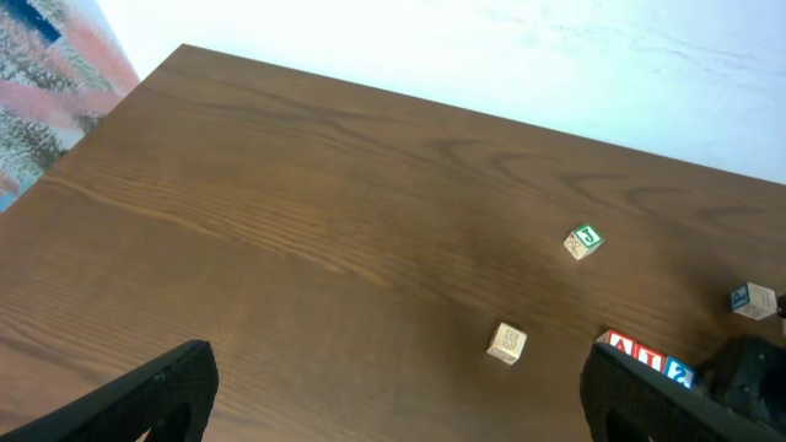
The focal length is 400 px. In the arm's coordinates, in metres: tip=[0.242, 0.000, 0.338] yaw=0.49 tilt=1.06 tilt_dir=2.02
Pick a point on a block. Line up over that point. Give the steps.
Block: at (509, 338)
Going straight down, the gripper lands: below the image
Error right in the image ≈ 0.145 m
Error up in the image ≈ 0.112 m
Image right, in the arm's axes = (cos(yaw), sin(yaw)) = (cos(0.49), sin(0.49)) = (0.882, 0.471)
Image up, in the arm's axes = (-sin(yaw), cos(yaw)) = (-0.471, 0.882)
Move = error right · image right + error up · image up = 0.145 · (0.882, 0.471) + 0.112 · (-0.471, 0.882) = (0.075, 0.167) m
New position = tip + move = (0.242, 0.000) + (0.075, 0.167) = (0.317, 0.167) m
Length of the move = √(0.075² + 0.167²) = 0.183 m
Lined up already (within 0.02 m)? 0.183 ≥ 0.02, so no
